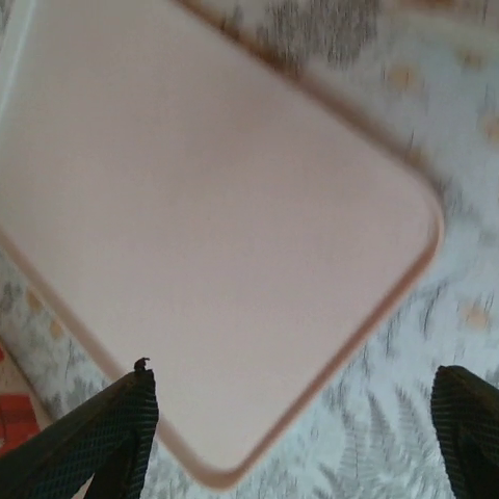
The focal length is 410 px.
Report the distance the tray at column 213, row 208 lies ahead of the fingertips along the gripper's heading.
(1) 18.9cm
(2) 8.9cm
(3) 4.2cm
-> (1)
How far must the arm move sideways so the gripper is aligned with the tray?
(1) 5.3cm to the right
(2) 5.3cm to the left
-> (2)
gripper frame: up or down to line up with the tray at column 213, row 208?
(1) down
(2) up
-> (1)
